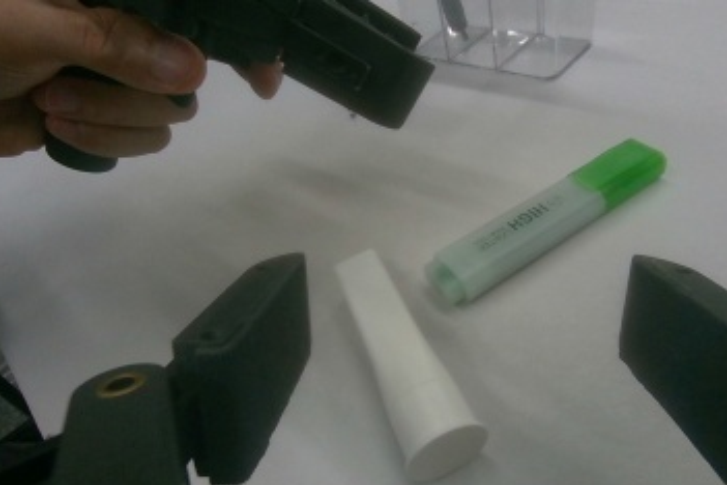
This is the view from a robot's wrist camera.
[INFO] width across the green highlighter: 2.2 centimeters
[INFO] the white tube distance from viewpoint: 14.6 centimeters
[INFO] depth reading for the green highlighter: 18.9 centimeters
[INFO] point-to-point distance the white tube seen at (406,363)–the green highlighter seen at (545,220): 8.6 centimeters
